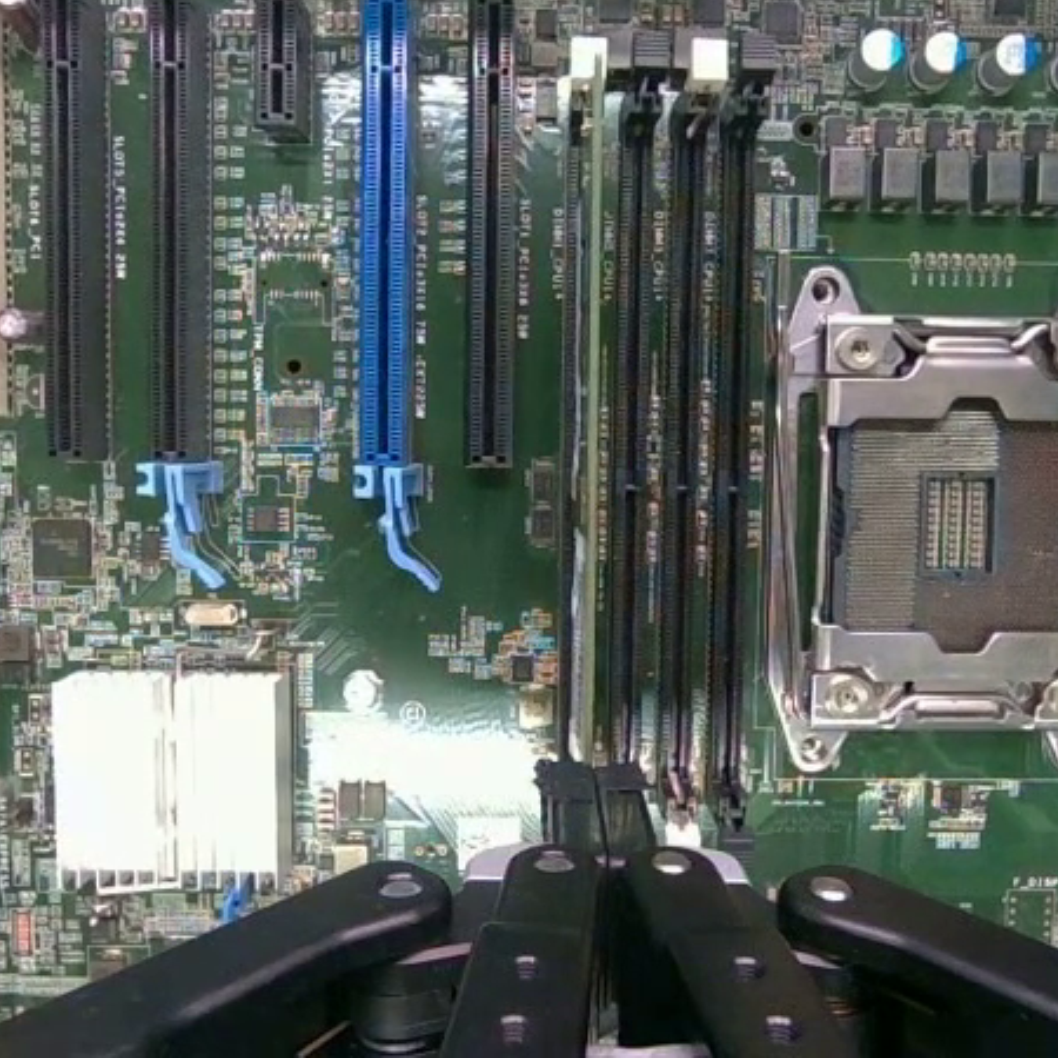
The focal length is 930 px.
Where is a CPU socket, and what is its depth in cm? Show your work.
Pixel: (972, 494)
Endpoints: (966, 726), (969, 317)
Size in the image = sqrt((969 - 966)^2 + (726 - 317)^2) = 409 px
Actual size ≈ 8.3 cm
Depth = focal length * actual size / size in the image = 930 * 8.3 / 409 = 18.9 cm
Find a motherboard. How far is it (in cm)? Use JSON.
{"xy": [398, 375], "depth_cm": 18.3}
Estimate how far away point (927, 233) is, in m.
0.188
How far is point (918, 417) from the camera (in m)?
0.182
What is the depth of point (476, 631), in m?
0.190
